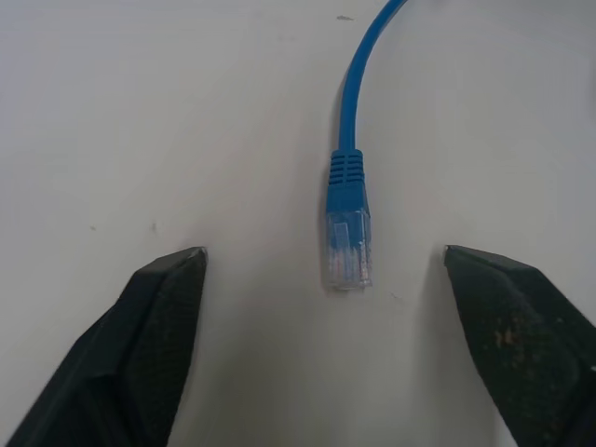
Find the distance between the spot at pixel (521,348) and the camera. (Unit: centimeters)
The depth is 6.7 cm.
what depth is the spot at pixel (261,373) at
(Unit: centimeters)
I'd say 8.9 cm.
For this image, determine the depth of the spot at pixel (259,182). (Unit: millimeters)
Around 111 mm.
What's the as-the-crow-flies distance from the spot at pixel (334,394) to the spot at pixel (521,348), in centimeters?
It's about 4.2 cm.
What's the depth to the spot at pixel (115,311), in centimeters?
6.6 cm.
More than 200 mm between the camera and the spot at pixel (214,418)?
No.
